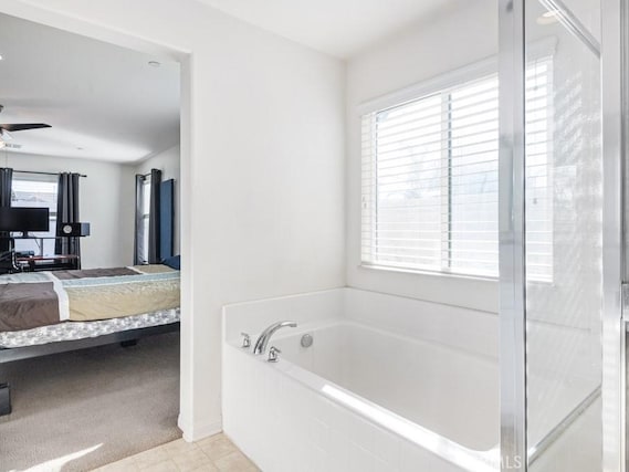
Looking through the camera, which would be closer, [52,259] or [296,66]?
[296,66]

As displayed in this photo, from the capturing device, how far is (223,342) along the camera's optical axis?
2.20 meters

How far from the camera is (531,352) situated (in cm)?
100

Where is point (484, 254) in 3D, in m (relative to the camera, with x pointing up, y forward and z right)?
(-0.10, 2.15, 0.94)

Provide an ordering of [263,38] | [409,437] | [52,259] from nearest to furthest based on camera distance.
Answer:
[409,437] < [263,38] < [52,259]

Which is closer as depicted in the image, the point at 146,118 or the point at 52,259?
the point at 146,118

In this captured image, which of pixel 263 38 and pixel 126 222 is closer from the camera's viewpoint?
pixel 263 38

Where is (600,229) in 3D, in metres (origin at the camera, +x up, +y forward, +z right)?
(0.02, 0.94, 0.68)

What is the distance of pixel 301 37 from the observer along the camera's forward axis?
250 centimetres

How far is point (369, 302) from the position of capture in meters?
2.71

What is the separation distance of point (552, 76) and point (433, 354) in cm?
164

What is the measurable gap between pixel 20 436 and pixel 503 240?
2.66m

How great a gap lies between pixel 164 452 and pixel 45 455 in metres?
0.61

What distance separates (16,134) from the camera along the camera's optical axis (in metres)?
4.98

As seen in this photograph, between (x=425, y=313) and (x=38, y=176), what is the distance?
693 centimetres

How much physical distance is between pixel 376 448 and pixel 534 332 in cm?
69

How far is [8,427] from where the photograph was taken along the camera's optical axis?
86.6 inches

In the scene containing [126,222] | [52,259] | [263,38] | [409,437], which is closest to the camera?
[409,437]

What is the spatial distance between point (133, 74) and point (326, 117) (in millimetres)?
1747

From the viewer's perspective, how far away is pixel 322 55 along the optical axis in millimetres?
2735

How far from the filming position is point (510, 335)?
1.01 meters

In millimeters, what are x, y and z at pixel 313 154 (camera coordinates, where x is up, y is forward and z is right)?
(577, 2699, -11)

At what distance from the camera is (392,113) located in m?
2.64
